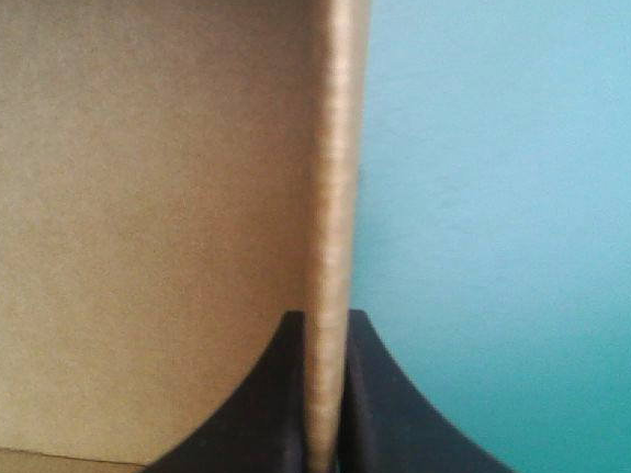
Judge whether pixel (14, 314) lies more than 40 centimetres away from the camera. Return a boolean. false
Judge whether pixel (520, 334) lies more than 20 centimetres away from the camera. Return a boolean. true
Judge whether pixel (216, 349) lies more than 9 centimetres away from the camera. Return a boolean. true
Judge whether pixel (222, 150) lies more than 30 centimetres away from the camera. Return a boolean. false
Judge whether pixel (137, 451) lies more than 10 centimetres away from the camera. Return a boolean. true
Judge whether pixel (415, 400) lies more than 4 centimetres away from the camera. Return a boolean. true
